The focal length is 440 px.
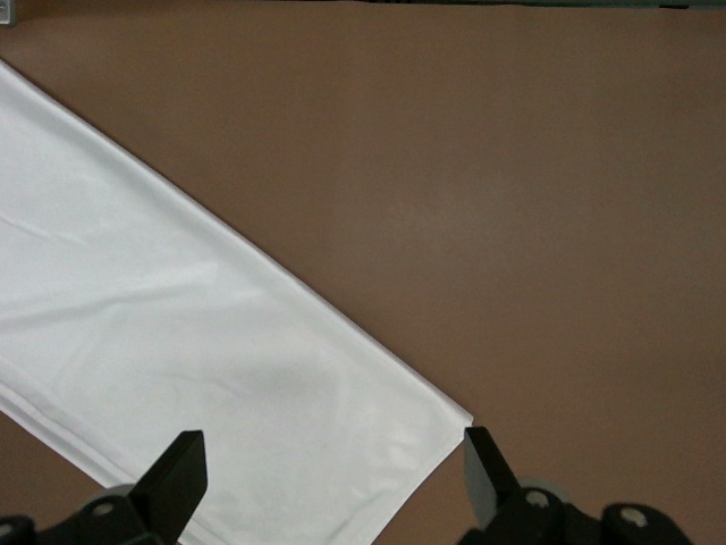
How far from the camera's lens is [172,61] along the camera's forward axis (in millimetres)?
556

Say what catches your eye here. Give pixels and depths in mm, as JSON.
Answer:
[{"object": "cloth", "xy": [336, 466], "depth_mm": 565}]

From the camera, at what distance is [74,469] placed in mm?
564

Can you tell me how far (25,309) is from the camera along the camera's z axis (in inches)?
22.09

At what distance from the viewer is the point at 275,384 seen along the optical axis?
56.3cm

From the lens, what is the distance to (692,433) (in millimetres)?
565

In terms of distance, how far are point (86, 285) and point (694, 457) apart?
81.8cm

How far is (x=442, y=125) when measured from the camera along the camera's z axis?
55.7 centimetres

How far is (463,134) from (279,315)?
32.8 cm

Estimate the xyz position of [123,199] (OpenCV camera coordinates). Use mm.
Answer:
(-311, -96, 559)

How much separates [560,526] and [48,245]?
0.655 metres

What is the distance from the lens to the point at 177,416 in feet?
1.849

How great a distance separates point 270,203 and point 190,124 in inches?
5.70

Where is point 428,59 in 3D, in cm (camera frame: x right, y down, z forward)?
(7.9, -27.3, 55.6)

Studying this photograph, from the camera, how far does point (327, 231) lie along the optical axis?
0.560 meters
